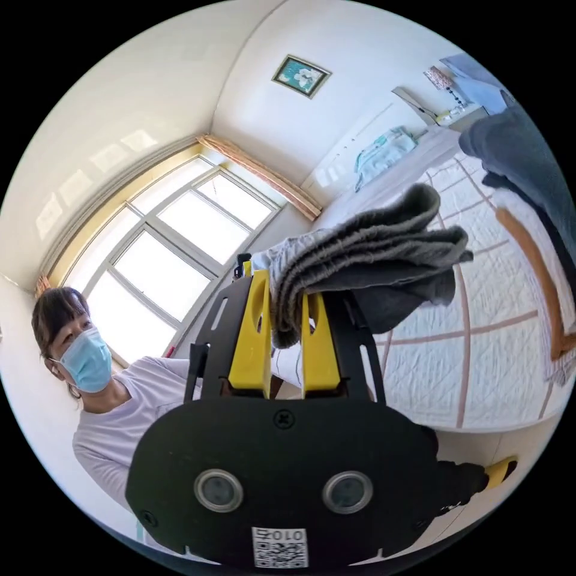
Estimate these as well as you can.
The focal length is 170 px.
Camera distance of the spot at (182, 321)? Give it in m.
1.557 m
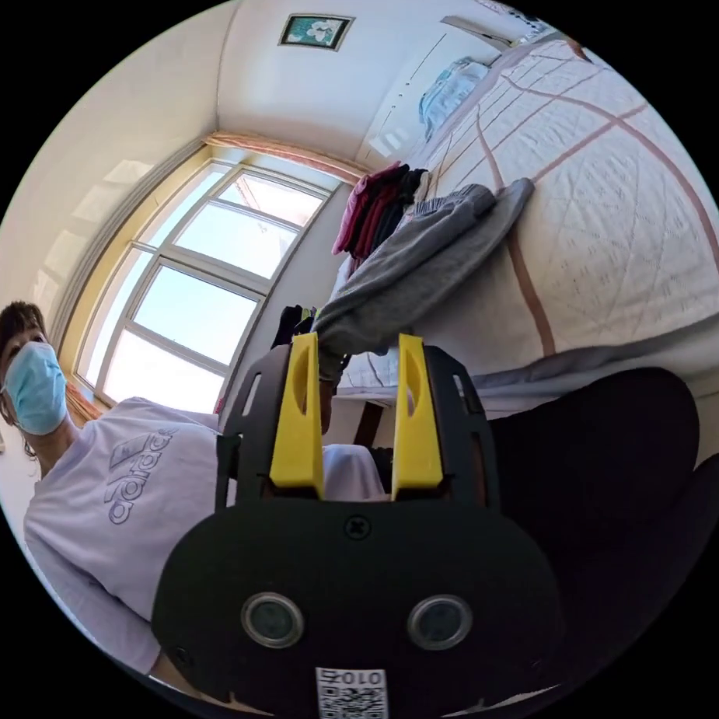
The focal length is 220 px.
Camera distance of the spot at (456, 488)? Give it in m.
0.056 m
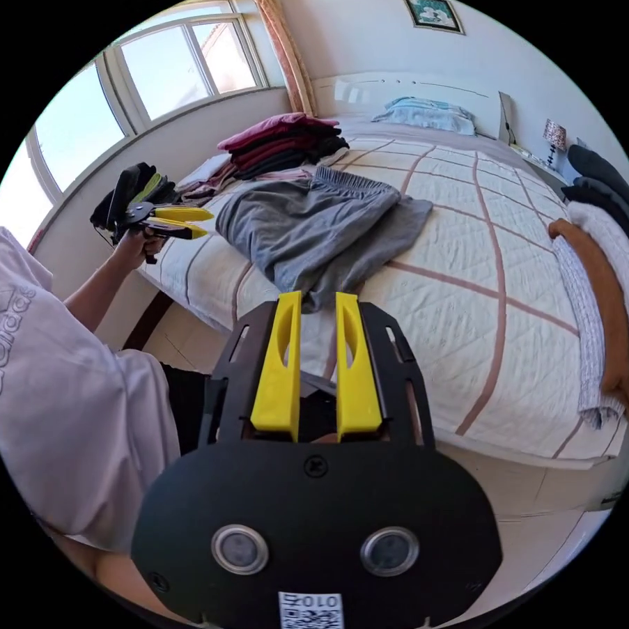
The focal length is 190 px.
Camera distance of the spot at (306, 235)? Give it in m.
0.272 m
